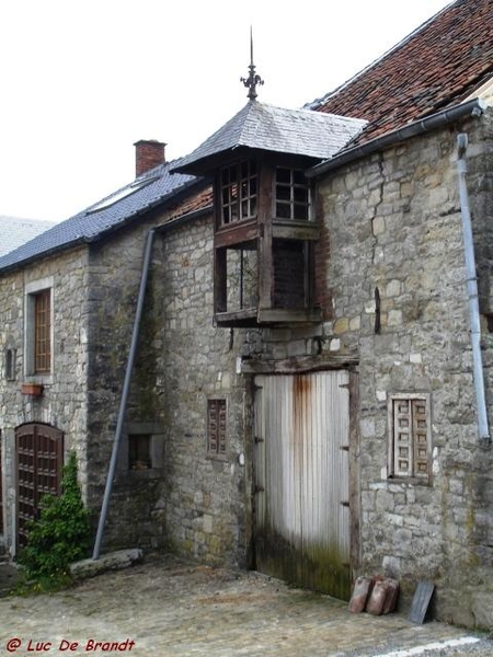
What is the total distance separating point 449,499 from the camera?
744 centimetres

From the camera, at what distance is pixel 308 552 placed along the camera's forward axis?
9.27 m

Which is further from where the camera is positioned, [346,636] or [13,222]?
[13,222]

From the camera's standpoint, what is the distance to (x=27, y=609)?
9953mm

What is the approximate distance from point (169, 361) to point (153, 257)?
1536 millimetres

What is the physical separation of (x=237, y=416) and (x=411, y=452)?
3.10 metres

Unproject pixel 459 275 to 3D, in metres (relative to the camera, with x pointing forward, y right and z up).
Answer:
(7.45, 1.85, 0.46)

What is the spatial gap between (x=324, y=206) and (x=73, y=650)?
504cm

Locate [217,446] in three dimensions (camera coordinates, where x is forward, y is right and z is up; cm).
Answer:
(1104, -37, -152)

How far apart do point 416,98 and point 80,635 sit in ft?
20.9

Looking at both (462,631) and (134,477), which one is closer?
(462,631)

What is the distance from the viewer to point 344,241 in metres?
8.84

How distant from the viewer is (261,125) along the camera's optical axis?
9.09 metres

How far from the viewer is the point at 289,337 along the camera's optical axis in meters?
9.69

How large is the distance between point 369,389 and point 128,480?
4.82 metres

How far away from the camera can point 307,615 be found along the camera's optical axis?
27.0 feet

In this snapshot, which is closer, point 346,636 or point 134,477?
point 346,636

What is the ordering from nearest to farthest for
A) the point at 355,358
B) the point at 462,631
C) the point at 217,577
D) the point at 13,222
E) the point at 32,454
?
the point at 462,631
the point at 355,358
the point at 217,577
the point at 32,454
the point at 13,222

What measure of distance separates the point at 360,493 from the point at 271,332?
7.78 feet

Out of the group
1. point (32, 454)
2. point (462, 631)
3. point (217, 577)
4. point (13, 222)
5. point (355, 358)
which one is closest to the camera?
point (462, 631)

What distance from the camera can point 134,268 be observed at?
40.5 ft

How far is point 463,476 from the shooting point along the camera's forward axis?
7.30 m

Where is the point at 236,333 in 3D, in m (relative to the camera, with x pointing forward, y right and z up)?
(10.67, -0.13, -0.06)
